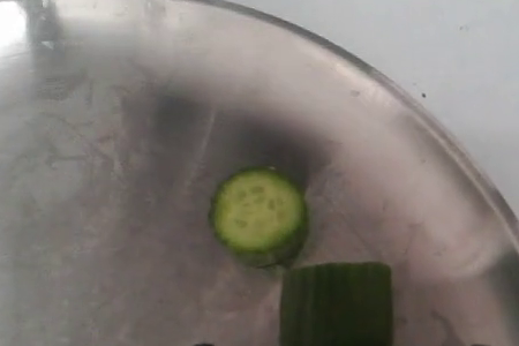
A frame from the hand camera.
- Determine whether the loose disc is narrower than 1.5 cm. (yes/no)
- No.
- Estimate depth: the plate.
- About 14.5 cm.
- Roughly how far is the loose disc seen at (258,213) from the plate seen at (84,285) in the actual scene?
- About 5.0 cm.
